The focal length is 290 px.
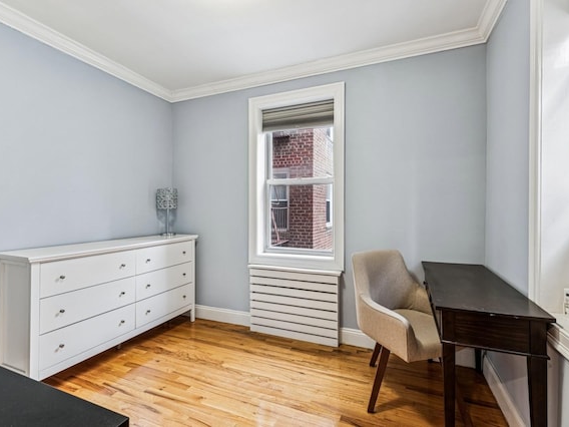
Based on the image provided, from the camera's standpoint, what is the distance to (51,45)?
2.22 metres

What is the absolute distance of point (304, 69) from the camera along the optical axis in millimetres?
2759

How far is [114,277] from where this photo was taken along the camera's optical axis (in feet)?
7.47

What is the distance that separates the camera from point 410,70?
2460 millimetres

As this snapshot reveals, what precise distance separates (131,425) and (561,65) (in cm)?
283

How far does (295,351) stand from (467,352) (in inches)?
52.7

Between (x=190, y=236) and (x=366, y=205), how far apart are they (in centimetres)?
181

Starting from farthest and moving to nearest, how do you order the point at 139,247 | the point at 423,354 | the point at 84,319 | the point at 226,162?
the point at 226,162 → the point at 139,247 → the point at 84,319 → the point at 423,354

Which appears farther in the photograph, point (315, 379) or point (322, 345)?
point (322, 345)

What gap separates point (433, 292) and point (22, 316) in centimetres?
247

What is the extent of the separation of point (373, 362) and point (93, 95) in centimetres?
324

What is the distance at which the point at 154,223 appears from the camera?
10.5ft

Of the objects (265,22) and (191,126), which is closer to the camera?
(265,22)

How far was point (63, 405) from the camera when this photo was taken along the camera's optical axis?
0.51 metres

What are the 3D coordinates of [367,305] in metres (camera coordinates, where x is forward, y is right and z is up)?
(1.77, 0.49, -0.55)

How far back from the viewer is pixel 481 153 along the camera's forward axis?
227cm

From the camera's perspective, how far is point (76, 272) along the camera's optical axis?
2.00 metres

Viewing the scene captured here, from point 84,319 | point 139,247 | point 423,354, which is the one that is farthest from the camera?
point 139,247

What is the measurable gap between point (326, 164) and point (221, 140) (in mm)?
1157

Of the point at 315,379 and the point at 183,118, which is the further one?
the point at 183,118

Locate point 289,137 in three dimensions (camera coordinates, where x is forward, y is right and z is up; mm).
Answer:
(3095, 42, 797)

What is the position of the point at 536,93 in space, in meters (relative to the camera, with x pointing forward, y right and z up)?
(1.42, 1.18, 0.56)

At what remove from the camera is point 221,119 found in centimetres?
316
